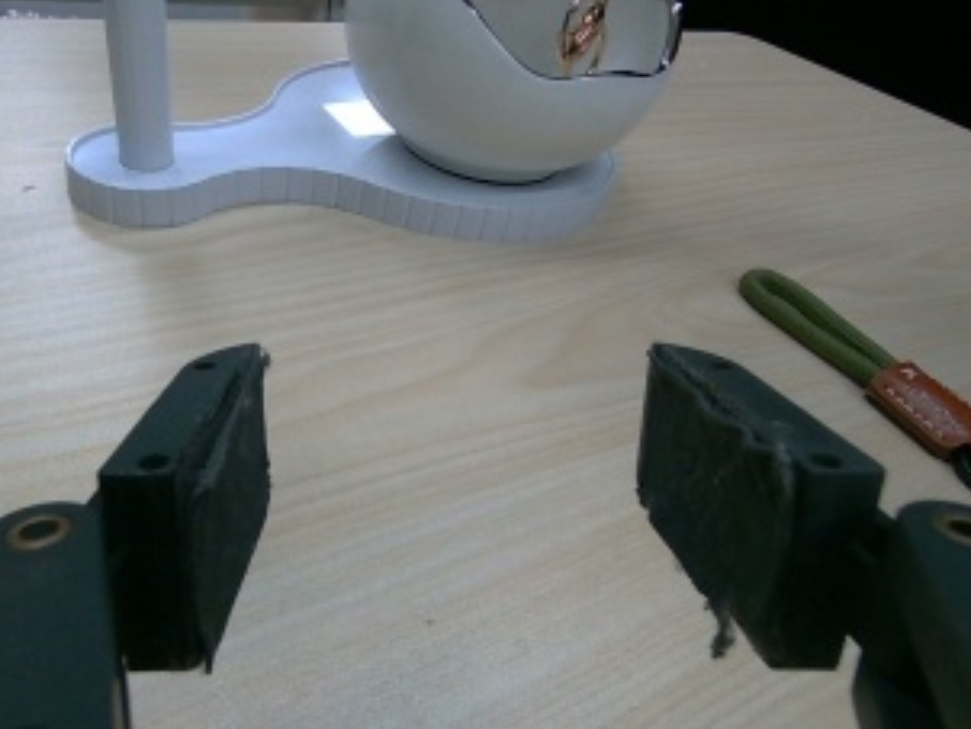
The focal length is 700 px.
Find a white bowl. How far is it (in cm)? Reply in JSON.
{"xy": [451, 20], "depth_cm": 23.3}
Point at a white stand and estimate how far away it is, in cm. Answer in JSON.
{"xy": [278, 155], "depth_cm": 28.0}
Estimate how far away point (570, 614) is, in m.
0.16
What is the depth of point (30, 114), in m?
0.31
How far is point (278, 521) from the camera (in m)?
0.17
